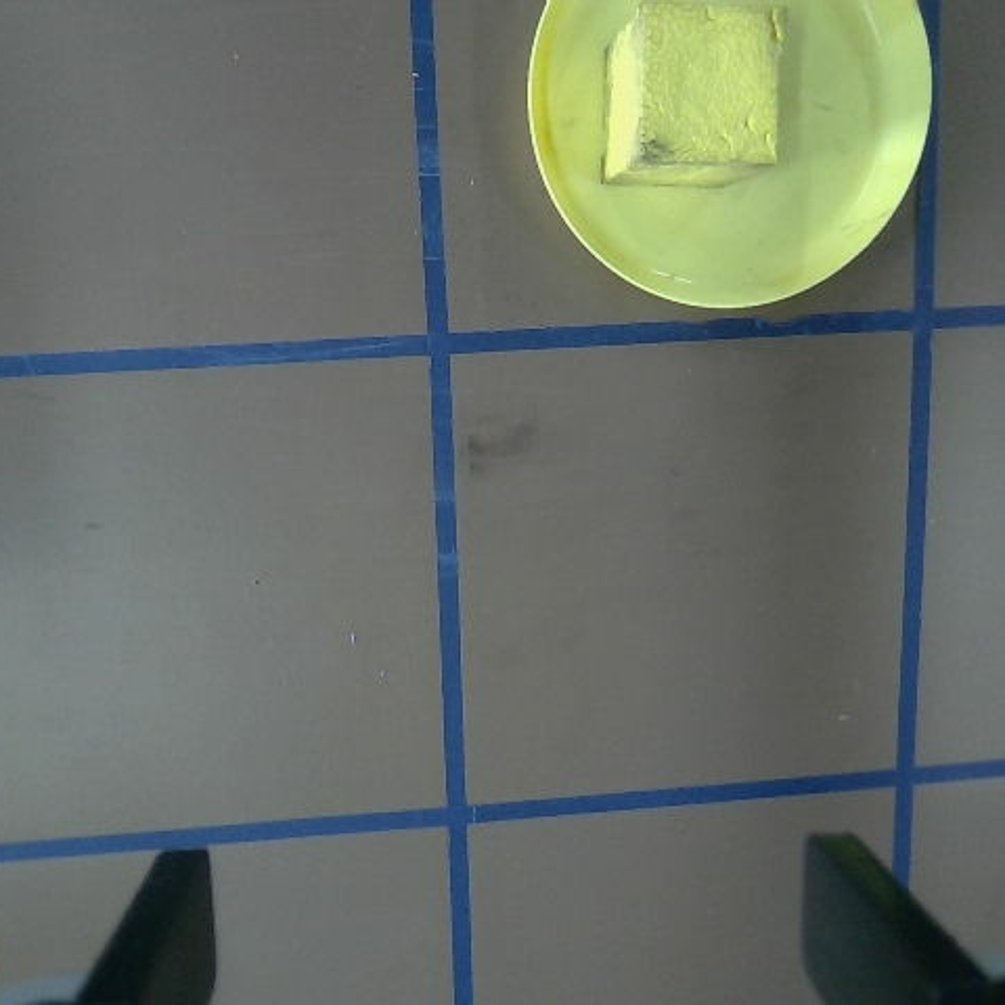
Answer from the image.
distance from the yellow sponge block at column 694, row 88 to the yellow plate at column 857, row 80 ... 11.7 centimetres
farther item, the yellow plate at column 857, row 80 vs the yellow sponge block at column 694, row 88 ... The yellow plate
